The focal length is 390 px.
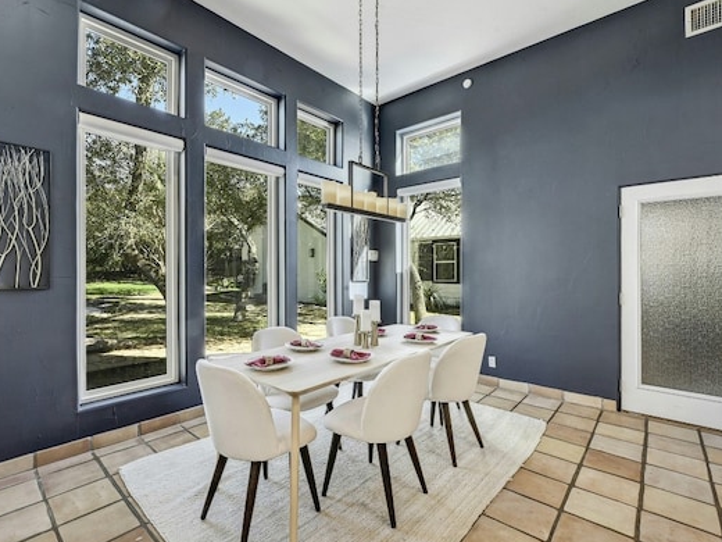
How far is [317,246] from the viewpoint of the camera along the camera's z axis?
468 cm

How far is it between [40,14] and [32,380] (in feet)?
7.71

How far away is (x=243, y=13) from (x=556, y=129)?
315 cm

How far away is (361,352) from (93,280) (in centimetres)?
208

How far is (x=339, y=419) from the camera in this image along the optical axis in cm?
210

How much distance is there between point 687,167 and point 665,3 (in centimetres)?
139

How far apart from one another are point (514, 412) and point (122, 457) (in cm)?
314

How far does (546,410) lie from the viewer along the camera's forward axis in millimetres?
3590

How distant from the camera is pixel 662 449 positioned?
2870 mm

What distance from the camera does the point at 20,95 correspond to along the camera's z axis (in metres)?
2.28

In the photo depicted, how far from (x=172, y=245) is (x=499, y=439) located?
3.01 meters

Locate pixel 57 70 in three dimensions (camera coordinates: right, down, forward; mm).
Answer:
(-2018, -1333, 2430)

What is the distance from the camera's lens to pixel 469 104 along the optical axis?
4495 mm

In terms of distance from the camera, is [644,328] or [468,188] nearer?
[644,328]

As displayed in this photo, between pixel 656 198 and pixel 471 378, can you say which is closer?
pixel 471 378

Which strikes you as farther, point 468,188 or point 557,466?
point 468,188

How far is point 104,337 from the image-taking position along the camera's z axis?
283 cm

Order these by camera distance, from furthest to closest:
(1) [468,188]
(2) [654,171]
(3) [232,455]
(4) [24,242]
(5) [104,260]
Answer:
(1) [468,188]
(2) [654,171]
(5) [104,260]
(4) [24,242]
(3) [232,455]

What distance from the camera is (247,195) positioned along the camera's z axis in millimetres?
3825

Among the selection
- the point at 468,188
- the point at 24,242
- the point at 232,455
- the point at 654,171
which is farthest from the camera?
the point at 468,188

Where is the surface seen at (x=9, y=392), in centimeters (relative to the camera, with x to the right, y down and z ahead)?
(-217, 75, 224)

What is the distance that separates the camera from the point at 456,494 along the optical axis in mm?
2200

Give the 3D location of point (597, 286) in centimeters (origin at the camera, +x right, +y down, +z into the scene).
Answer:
(216, 14, 369)
